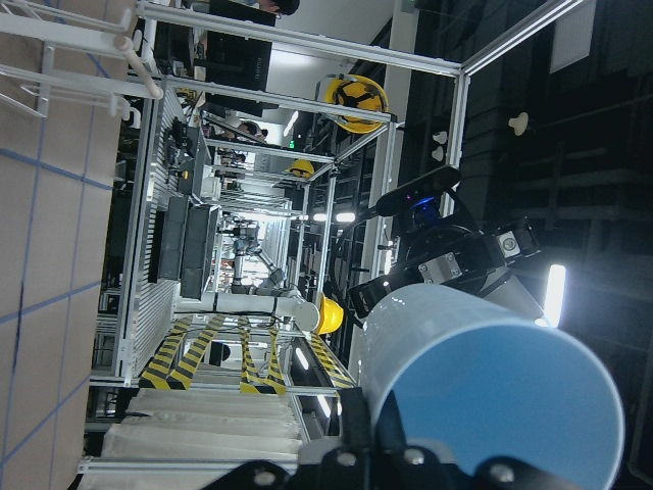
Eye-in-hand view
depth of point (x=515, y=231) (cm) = 39.1
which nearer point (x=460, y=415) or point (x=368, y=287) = point (x=460, y=415)
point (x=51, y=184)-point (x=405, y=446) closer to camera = point (x=405, y=446)
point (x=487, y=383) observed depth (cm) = 20.9
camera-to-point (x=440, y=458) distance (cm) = 12.2
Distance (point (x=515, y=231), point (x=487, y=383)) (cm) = 21.3
